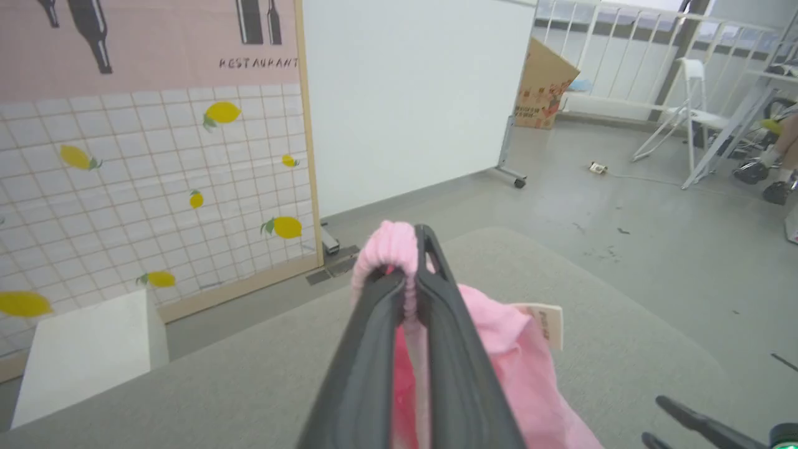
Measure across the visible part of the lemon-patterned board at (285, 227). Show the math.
Real size ≈ 11.7 cm
Opposite edges: (260, 227), (301, 227)
Size in the image = 301 - 260 = 41 px
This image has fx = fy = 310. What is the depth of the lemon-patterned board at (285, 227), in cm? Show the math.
Depth = focal length × real size / size in the image = 310 × 11.7 / 41 = 88.5 cm
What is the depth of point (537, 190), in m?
1.782
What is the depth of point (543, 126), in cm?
279.1
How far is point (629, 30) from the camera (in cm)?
249.8
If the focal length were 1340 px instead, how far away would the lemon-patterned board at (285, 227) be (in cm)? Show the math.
Depth = focal length × real size / size in the image = 1340 × 11.7 / 41 = 382.4 cm
